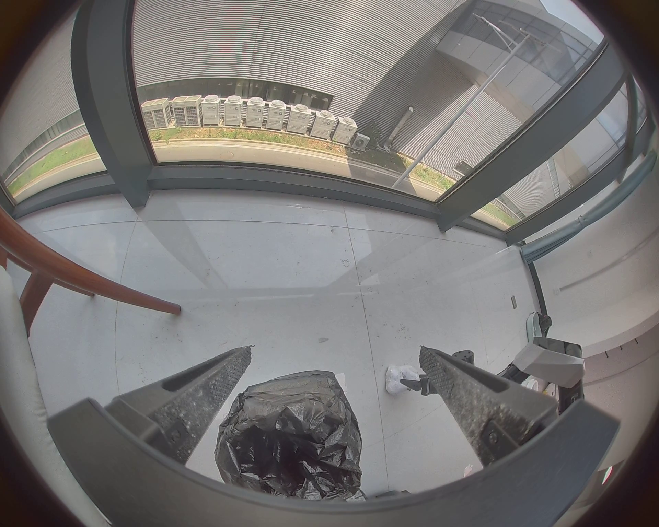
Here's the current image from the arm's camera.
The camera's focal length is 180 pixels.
What's the distance to pixel x=422, y=295 from the camera position? Answer in centimetres.
Roughly 74.5 cm.

Work out how far pixel x=287, y=401 is from the camera's viewpoint. Answer in centimetres.
Roughly 22.3 cm.

Please tell me the depth of pixel x=219, y=216 as seen from the camera. Answer in centimetres.
Roughly 54.8 cm.

Report the depth value at pixel x=226, y=409. Answer in centimetres.
Roughly 34.0 cm.

What depth would a depth sensor at the camera report for pixel x=253, y=188? Answer in centimetres.
Roughly 60.3 cm.

i need the depth for pixel x=256, y=152
Answer in centimetres.
Roughly 55.5 cm.

Estimate the true distance between pixel x=197, y=199 and pixel x=287, y=401. Answer in centimetres.
Roughly 68.3 cm.

How far is pixel x=197, y=199 from where the picture was taken? Answer in centimetres.
Roughly 53.9 cm.

